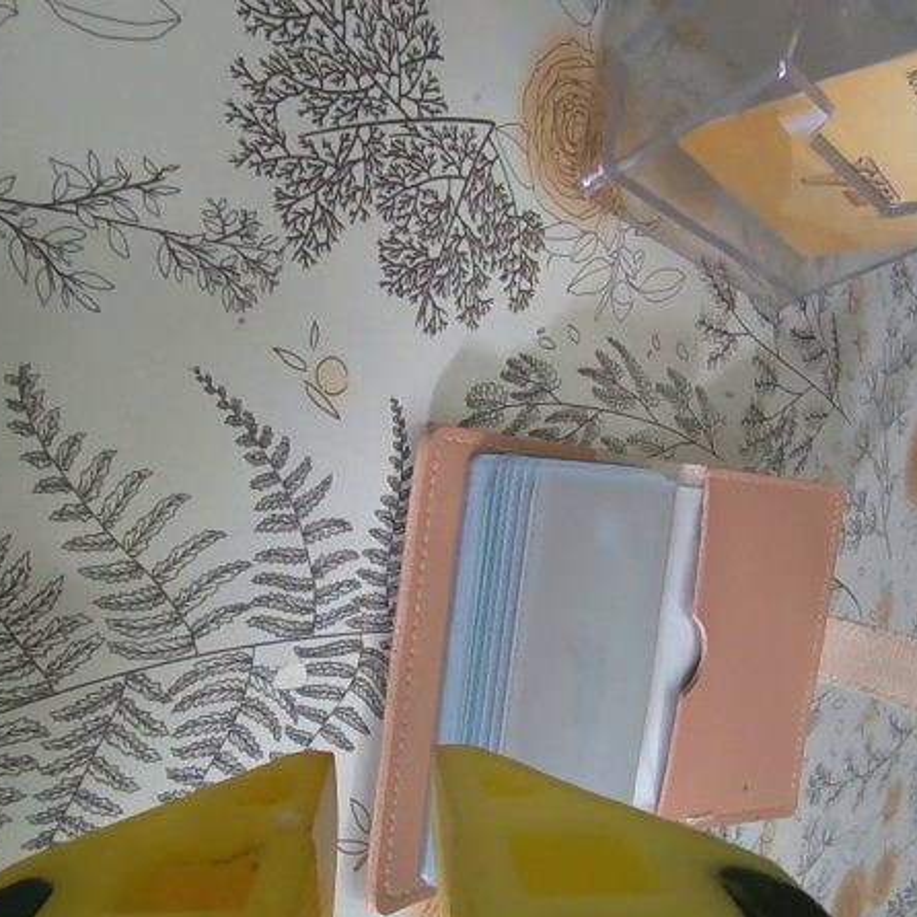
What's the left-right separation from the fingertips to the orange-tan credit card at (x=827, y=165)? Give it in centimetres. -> 10.7 cm right
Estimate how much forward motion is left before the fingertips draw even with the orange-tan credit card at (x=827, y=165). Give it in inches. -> Approx. 5.4 in
